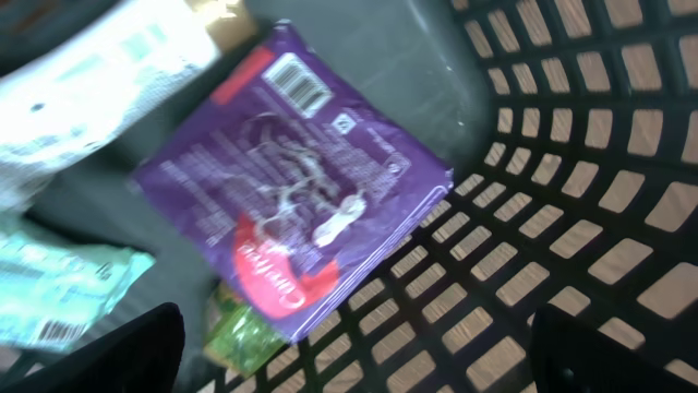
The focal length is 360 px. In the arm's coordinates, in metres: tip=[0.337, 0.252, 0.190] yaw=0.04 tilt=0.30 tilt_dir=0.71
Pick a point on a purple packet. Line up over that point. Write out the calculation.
Purple packet: pixel (295, 207)
Going straight down, the gripper lands at: (308, 223)
Error right in the image ≈ -0.006 m
Error up in the image ≈ 0.006 m
Image right, in the arm's axes = (cos(yaw), sin(yaw)) = (cos(0.04), sin(0.04)) = (0.999, 0.040)
Image up, in the arm's axes = (-sin(yaw), cos(yaw)) = (-0.040, 0.999)
Move = error right × image right + error up × image up = -0.006 × (0.999, 0.040) + 0.006 × (-0.040, 0.999) = (-0.006, 0.006) m
Goal = tip + move = (0.337, 0.252) + (-0.006, 0.006) = (0.331, 0.258) m
Distance to move = √((-0.006)² + 0.006²) = 0.008 m
Lined up before moving (within 0.02 m)? 0.008 < 0.02, so yes
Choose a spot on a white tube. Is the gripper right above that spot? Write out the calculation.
White tube: pixel (88, 75)
Going straight down, the gripper lands at: (308, 223)
Error right in the image ≈ -0.100 m
Error up in the image ≈ 0.068 m
Image right, in the arm's axes = (cos(yaw), sin(yaw)) = (cos(0.04), sin(0.04)) = (0.999, 0.040)
Image up, in the arm's axes = (-sin(yaw), cos(yaw)) = (-0.040, 0.999)
Move = error right × image right + error up × image up = -0.100 × (0.999, 0.040) + 0.068 × (-0.040, 0.999) = (-0.103, 0.064) m
Goal = tip + move = (0.337, 0.252) + (-0.103, 0.064) = (0.234, 0.316) m
Distance to move = √((-0.103)² + 0.064²) = 0.121 m
Lined up (within 0.02 m)? 0.121 ≥ 0.02, so no
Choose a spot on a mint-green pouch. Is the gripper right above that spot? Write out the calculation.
Mint-green pouch: pixel (55, 289)
Going straight down, the gripper lands at: (308, 223)
Error right in the image ≈ -0.144 m
Error up in the image ≈ -0.052 m
Image right, in the arm's axes = (cos(yaw), sin(yaw)) = (cos(0.04), sin(0.04)) = (0.999, 0.040)
Image up, in the arm's axes = (-sin(yaw), cos(yaw)) = (-0.040, 0.999)
Move = error right × image right + error up × image up = -0.144 × (0.999, 0.040) + (-0.052) × (-0.040, 0.999) = (-0.142, -0.058) m
Goal = tip + move = (0.337, 0.252) + (-0.142, -0.058) = (0.195, 0.194) m
Distance to move = √((-0.142)² + (-0.058)²) = 0.153 m
Lined up (within 0.02 m)? 0.153 ≥ 0.02, so no
